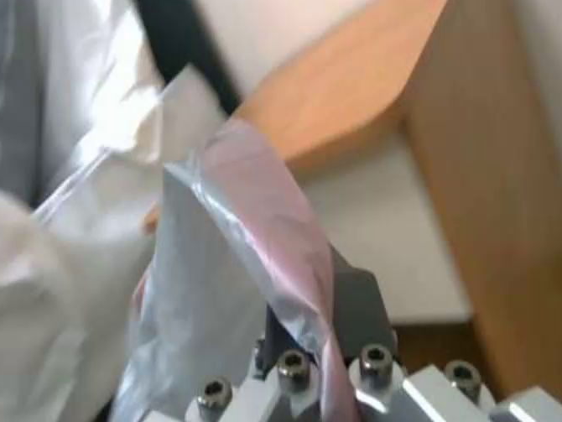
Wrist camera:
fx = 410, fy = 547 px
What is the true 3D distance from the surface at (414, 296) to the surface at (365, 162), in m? 0.110 metres
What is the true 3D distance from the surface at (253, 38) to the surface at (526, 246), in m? 0.511 metres
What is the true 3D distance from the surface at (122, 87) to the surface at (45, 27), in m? 0.141 metres
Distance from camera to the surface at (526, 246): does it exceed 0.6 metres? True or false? false
